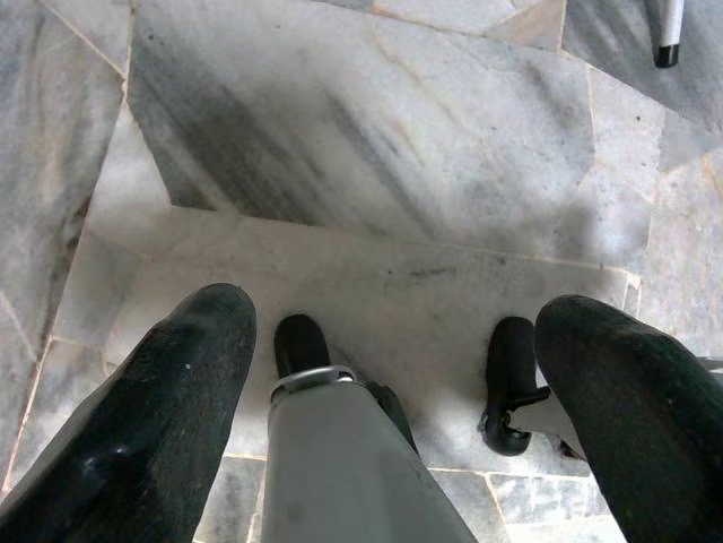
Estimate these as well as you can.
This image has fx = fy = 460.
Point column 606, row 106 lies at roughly 716 mm from the camera.
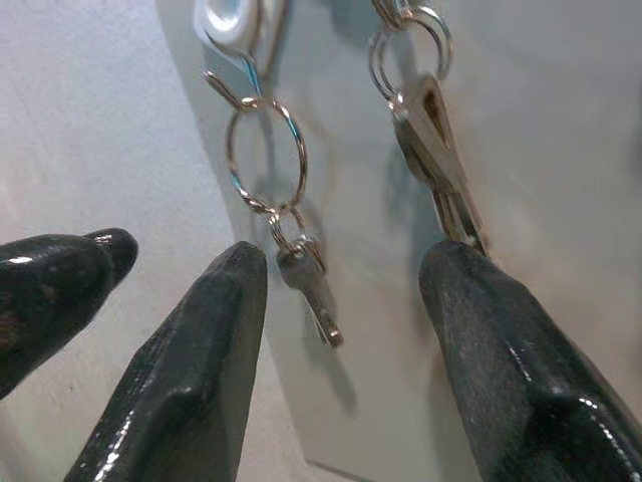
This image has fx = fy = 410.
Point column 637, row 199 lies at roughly 80 mm from the camera.
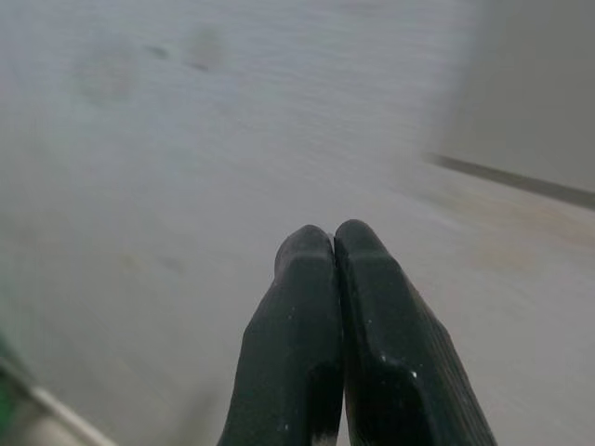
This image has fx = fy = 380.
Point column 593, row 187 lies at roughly 155 mm from the camera.
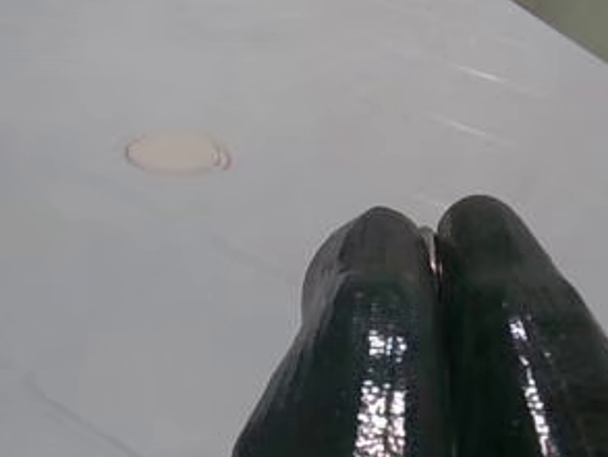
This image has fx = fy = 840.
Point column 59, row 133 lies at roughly 442 mm from the camera.
